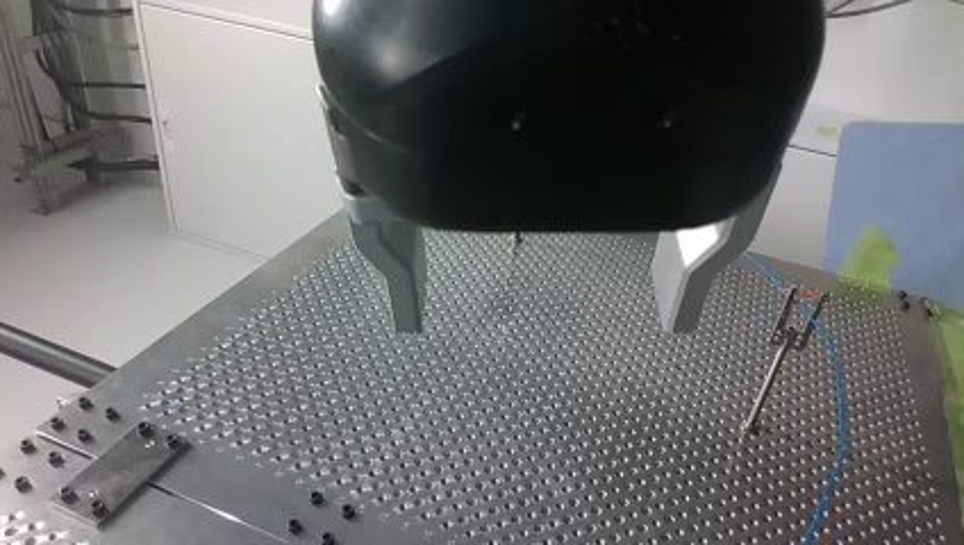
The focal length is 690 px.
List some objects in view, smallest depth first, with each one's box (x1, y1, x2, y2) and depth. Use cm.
- metal rod: [741, 327, 798, 436], 70.2 cm
- metal plate: [91, 218, 962, 543], 70.8 cm
- metal rod: [0, 322, 114, 388], 71.3 cm
- white cabinet: [139, 5, 341, 257], 186.6 cm

